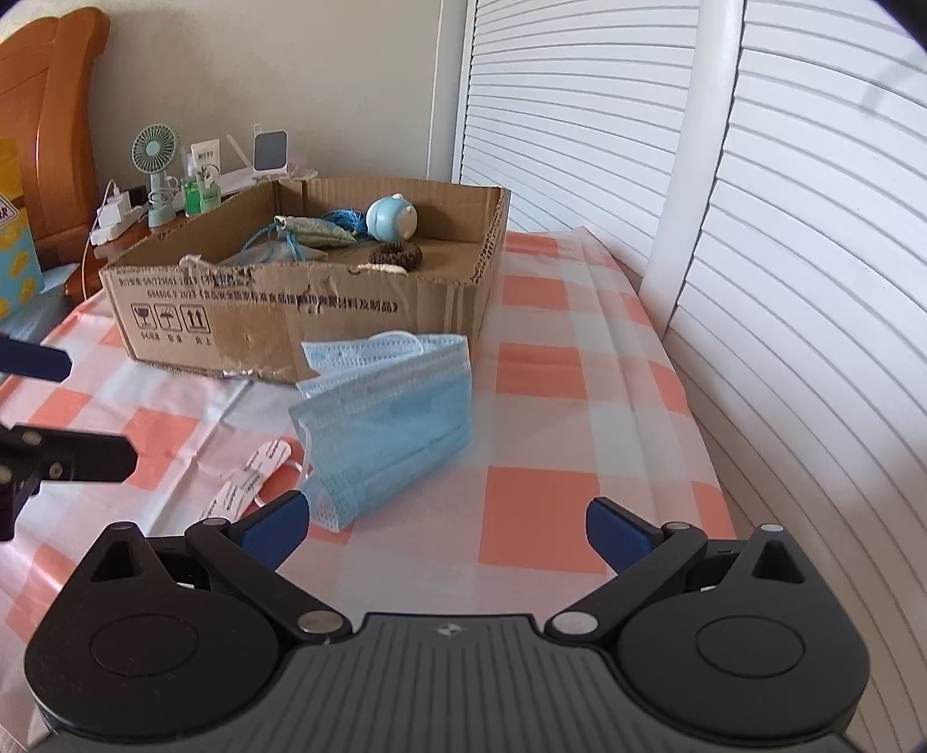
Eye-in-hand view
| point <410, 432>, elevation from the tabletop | 0.022 meters. |
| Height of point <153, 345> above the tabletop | 0.021 meters. |
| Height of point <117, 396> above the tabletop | 0.000 meters. |
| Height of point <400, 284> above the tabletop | 0.074 meters. |
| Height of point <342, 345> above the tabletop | 0.044 meters. |
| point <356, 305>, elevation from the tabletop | 0.061 meters. |
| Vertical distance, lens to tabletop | 0.162 meters. |
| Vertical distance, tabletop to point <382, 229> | 0.031 meters. |
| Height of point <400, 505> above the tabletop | 0.000 meters. |
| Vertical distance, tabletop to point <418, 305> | 0.064 meters. |
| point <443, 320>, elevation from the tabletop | 0.058 meters. |
